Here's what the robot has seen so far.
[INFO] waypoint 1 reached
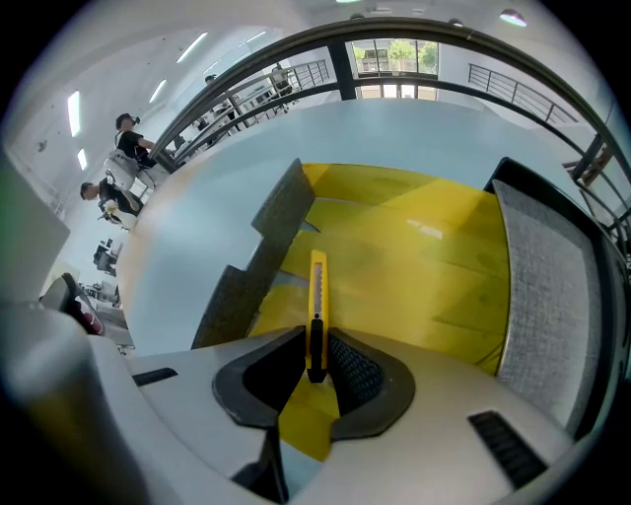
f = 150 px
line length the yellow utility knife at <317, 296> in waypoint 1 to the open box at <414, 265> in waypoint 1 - 8.3cm
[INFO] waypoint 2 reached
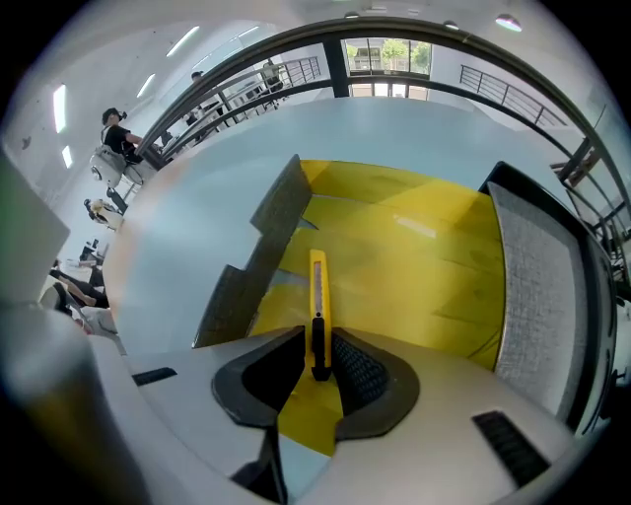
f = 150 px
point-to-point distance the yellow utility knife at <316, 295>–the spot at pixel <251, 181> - 20.1cm
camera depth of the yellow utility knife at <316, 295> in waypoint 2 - 12.1cm
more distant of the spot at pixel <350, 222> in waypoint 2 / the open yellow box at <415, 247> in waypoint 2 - the spot at pixel <350, 222> in waypoint 2
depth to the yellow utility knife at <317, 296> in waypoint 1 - 11.7cm
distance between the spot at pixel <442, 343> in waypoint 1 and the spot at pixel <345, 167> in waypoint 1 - 16.0cm
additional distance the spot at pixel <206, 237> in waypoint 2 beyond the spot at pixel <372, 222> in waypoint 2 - 5.2cm
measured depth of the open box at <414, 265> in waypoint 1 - 10.9cm
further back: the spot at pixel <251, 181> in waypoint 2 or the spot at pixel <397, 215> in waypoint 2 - the spot at pixel <251, 181> in waypoint 2
